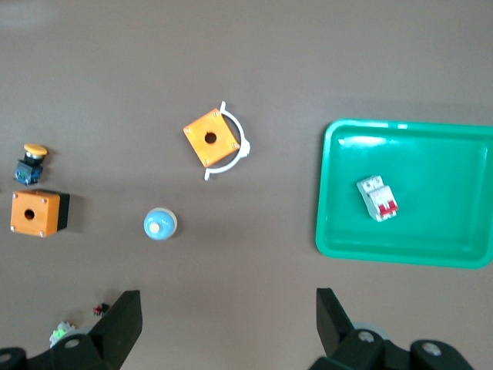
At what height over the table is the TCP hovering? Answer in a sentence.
To bring its tips level with the table, the hand must descend 43.3 cm.
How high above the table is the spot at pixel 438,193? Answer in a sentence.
Relative to the table, the height of the spot at pixel 438,193 is 0.0 cm.
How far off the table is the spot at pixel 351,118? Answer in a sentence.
Relative to the table, the height of the spot at pixel 351,118 is 2.4 cm.
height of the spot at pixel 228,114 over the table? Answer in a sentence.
The spot at pixel 228,114 is 1.6 cm above the table.
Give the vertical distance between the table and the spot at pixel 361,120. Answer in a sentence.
Relative to the table, the height of the spot at pixel 361,120 is 2.5 cm.
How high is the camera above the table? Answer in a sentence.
The lens's height over the table is 58.8 cm.
